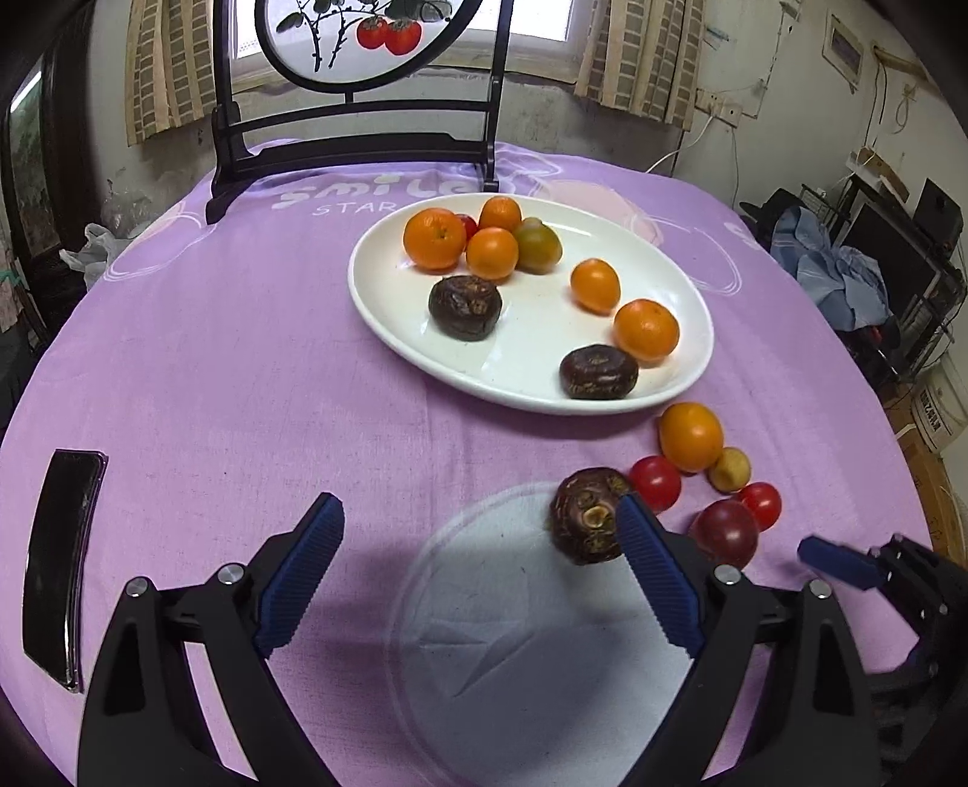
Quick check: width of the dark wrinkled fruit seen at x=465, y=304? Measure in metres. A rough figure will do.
roughly 0.04 metres
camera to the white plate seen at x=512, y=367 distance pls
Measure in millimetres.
About 210 millimetres.
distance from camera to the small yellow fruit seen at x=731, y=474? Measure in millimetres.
166 millimetres.
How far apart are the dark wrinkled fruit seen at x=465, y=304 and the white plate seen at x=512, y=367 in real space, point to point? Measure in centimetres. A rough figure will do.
I get 4 centimetres.
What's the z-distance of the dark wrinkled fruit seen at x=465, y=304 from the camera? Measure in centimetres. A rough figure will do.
Around 20 centimetres.
